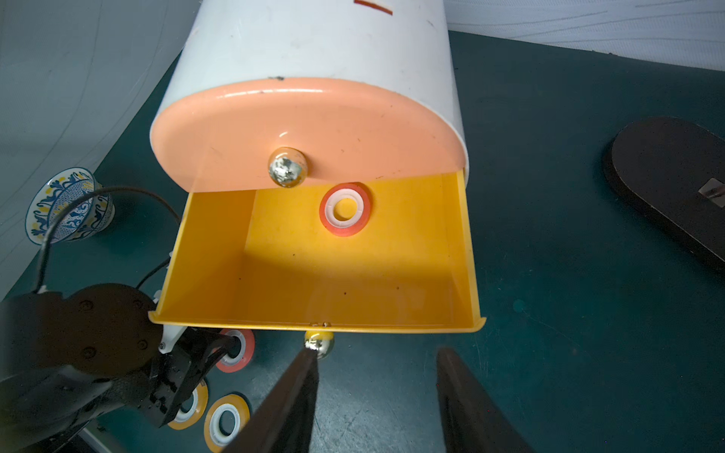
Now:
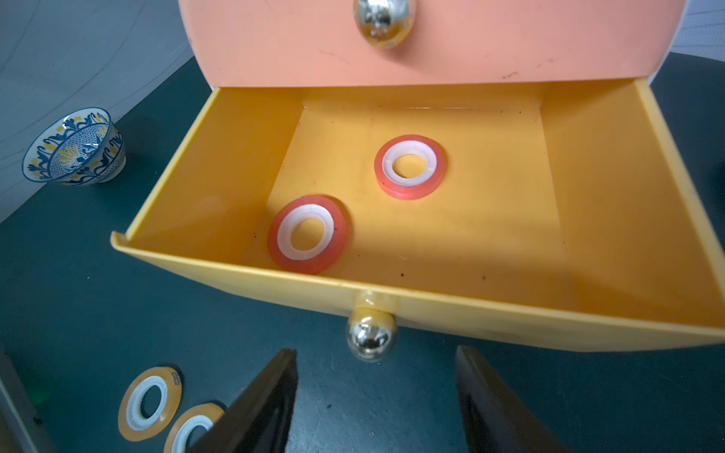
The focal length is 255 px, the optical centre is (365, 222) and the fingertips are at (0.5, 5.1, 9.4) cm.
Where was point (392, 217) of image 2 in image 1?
[336, 250]
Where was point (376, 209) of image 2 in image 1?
[324, 246]
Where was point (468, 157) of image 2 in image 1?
[387, 195]
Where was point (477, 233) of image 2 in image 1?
[394, 256]
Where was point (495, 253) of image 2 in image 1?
[404, 270]
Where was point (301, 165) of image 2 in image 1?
[265, 216]
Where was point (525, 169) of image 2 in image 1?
[423, 204]
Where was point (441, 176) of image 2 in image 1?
[368, 214]
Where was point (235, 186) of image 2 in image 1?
[217, 251]
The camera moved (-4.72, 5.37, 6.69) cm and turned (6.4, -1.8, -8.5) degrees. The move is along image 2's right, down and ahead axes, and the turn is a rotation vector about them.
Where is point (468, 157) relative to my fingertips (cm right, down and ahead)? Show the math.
Match in image 1: (387, 195)
Lens distortion: small
Corrected for the turn = (387, 195) rotated by (-6.4, 1.8, 8.5) degrees = (397, 228)
Parallax in x = 397 - 468 = -71 px
Pixels from centre = 397 - 365 = 32 px
Depth = (focal length * move right - pixels from centre * move ahead) / parallax = (255 * (-4.72) - 32 * 6.69) / (-71) = (-1203.6 - 214.08) / (-71) = -1417.68 / (-71) = 20.0 cm
Right of the camera ~ 8.0 cm
Down from the camera ~ -4.7 cm
From the fingertips = (right, down, depth) - fingertips = (8.0, -4.7, 20.0) - (0.5, 5.1, 9.4) = (7.5, -9.8, 10.6) cm
If I closed now, would that point be between the fingertips? no
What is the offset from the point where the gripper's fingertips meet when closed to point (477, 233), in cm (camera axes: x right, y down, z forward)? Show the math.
Match in image 1: (394, 256)
Lens distortion: small
Corrected for the turn = (394, 256) rotated by (-6.4, 1.8, 8.5) degrees = (395, 290)
Parallax in x = 395 - 477 = -82 px
Pixels from centre = 395 - 365 = 30 px
Depth = (focal length * move right - pixels from centre * move ahead) / parallax = (255 * (-4.72) - 30 * 6.69) / (-82) = (-1203.6 - 200.7) / (-82) = -1404.3 / (-82) = 17.1 cm
Right of the camera = (x - centre x) * depth / focal length = (477 - 365) * 17.1 / 255 = 7.5 cm
Down from the camera = (y - centre y) * depth / focal length = (233 - 222) * 17.1 / 255 = 0.7 cm
From the fingertips = (right, down, depth) - fingertips = (7.5, 0.7, 17.1) - (0.5, 5.1, 9.4) = (7.0, -4.4, 7.7) cm
If I closed now, would that point be between the fingertips? no
